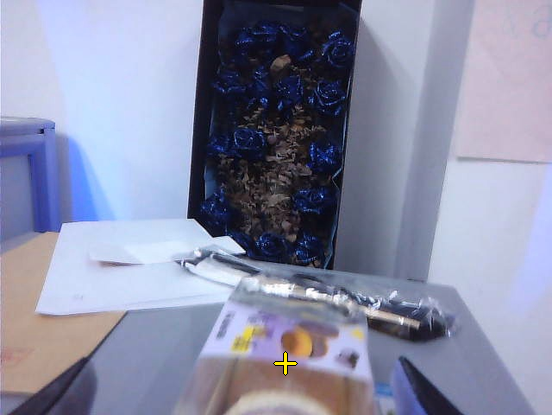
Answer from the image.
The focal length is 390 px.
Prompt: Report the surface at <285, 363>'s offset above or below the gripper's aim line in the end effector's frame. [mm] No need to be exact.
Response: down 42 millimeters

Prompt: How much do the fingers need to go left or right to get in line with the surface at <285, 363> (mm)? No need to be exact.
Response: right 10 millimeters

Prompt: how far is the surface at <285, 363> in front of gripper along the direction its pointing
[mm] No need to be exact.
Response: about 30 millimeters

